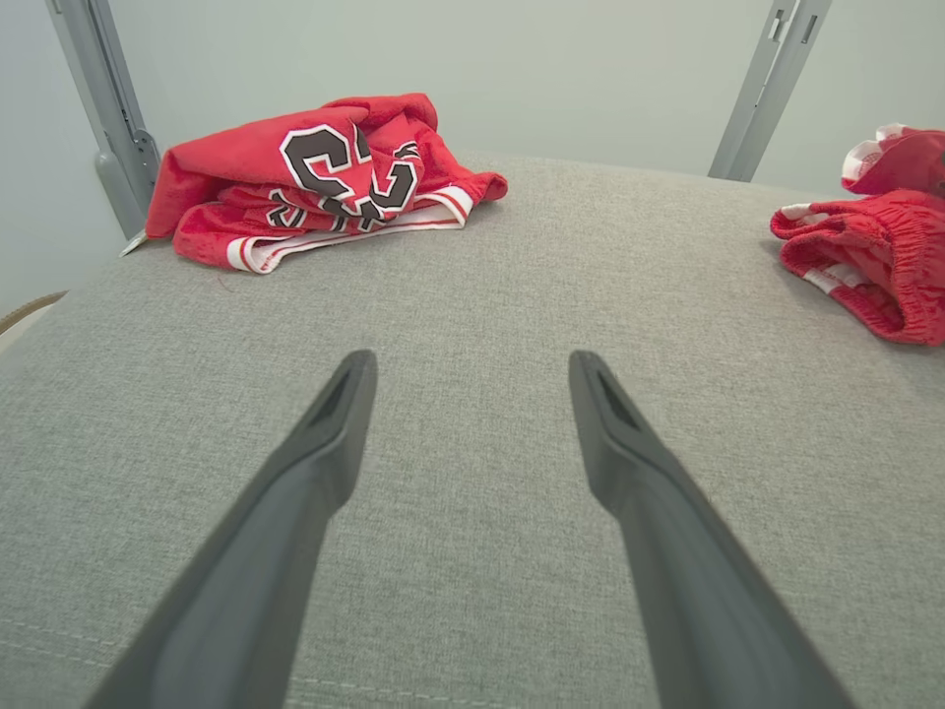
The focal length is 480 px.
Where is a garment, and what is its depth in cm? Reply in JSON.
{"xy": [328, 175], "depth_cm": 30.1}
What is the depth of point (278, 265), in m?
0.31
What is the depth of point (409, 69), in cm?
73.5
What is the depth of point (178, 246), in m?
0.31
